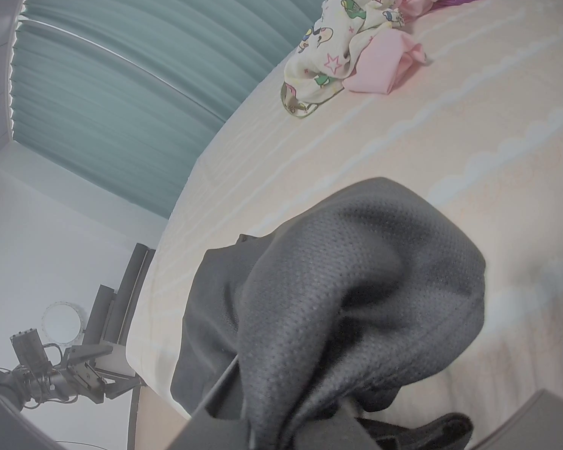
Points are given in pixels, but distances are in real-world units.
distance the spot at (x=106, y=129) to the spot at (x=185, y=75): 98.6 cm.
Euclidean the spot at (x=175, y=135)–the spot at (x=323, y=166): 183.4 cm.
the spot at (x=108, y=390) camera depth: 17.7 cm.
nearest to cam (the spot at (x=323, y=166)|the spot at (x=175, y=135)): The spot at (x=323, y=166).
